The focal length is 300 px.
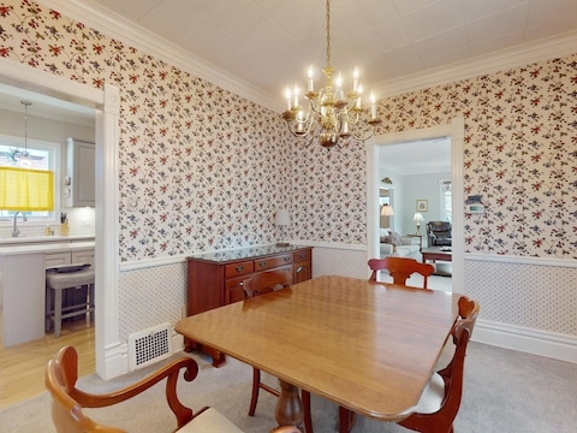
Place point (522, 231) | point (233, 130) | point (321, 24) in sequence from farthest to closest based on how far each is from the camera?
1. point (233, 130)
2. point (522, 231)
3. point (321, 24)

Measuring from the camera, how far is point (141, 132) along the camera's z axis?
249 cm

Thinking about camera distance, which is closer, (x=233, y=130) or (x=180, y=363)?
(x=180, y=363)

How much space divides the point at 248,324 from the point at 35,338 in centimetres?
295

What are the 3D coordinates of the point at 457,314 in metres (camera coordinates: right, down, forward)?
(0.85, 0.50, 1.55)

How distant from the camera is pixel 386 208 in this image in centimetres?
885

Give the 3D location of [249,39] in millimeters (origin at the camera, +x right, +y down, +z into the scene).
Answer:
(-337, -1505, 2553)

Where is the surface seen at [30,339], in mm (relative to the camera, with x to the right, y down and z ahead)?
(-2573, 1228, 2938)

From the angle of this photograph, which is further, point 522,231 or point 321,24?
point 522,231

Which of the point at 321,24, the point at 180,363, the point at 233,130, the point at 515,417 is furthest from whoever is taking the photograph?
the point at 233,130

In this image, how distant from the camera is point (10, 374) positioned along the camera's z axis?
2.33m

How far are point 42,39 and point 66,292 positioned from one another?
2771mm

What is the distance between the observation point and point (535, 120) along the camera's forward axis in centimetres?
272

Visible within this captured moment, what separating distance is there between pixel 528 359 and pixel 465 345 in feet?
7.15

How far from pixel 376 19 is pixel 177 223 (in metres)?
2.35

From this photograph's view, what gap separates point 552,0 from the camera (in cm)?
215

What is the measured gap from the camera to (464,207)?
3.03m

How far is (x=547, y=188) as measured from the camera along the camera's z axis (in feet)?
8.80

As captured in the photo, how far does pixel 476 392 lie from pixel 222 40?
334 cm

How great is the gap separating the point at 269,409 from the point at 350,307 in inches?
36.4

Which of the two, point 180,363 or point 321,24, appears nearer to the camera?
point 180,363

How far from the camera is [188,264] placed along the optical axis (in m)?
2.86

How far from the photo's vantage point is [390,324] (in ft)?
4.61
